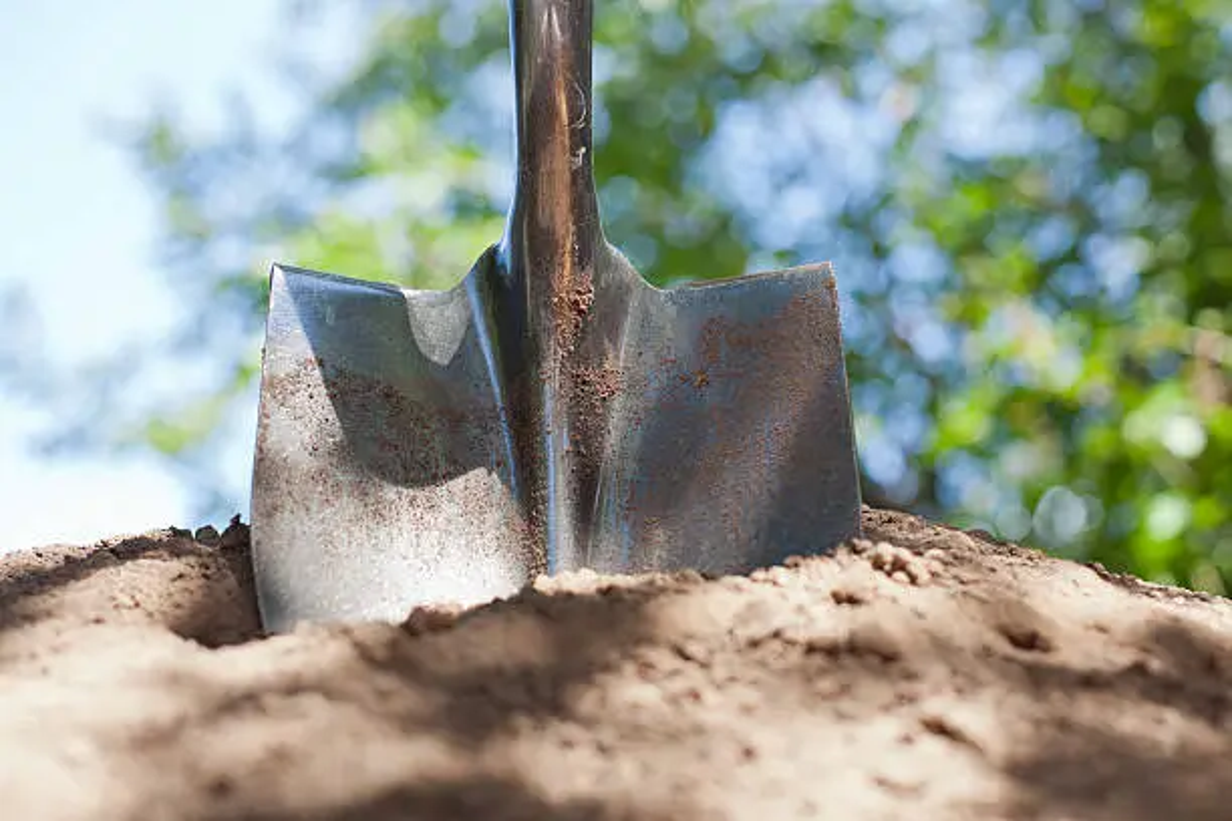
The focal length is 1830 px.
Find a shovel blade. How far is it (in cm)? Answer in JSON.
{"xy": [614, 453], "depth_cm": 68.3}
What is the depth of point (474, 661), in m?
0.53
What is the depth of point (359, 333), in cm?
68.7
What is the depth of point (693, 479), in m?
0.67
